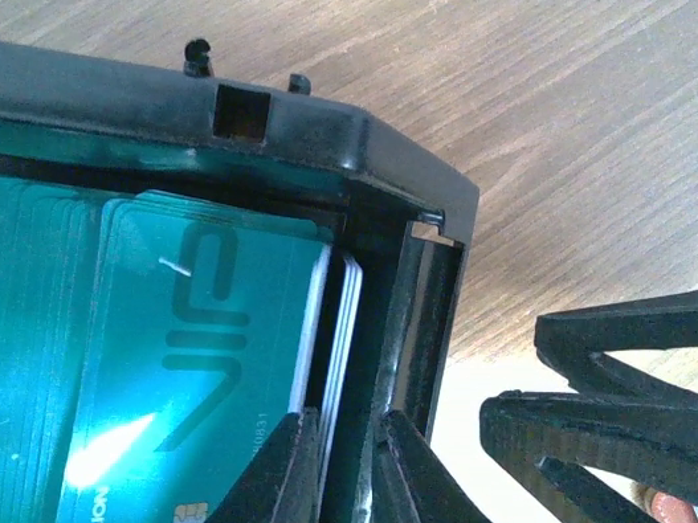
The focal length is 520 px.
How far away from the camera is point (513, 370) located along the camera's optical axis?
16.6 cm

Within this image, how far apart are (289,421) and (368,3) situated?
0.392 feet

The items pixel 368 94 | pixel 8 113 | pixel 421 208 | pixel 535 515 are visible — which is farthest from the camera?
pixel 535 515

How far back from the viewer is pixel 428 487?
0.212 feet

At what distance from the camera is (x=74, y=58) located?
6.5 cm

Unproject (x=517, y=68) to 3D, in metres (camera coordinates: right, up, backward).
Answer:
(0.051, 0.059, -0.158)

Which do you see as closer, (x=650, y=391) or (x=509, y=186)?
(x=650, y=391)

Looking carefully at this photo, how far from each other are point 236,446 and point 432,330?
5.3 cm

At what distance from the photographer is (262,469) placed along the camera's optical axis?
70mm

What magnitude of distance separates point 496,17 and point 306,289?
101mm

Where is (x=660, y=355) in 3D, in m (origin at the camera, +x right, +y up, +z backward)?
(0.105, -0.032, -0.175)

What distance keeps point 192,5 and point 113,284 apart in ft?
0.262

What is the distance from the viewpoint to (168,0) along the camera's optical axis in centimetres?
13.9

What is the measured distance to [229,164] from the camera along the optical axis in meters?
0.085

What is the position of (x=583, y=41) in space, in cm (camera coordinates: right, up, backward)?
(7.3, 6.8, -16.1)

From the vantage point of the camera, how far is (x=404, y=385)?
117mm

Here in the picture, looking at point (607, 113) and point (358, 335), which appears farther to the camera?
point (607, 113)

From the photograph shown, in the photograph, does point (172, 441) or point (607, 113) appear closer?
point (172, 441)

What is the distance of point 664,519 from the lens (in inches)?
7.03

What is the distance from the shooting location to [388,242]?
117 mm

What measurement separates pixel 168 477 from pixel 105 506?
0.051 ft

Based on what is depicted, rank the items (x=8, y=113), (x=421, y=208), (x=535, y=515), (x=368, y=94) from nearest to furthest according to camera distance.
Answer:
(x=8, y=113) → (x=421, y=208) → (x=368, y=94) → (x=535, y=515)

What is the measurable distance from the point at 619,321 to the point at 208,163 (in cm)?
10.1
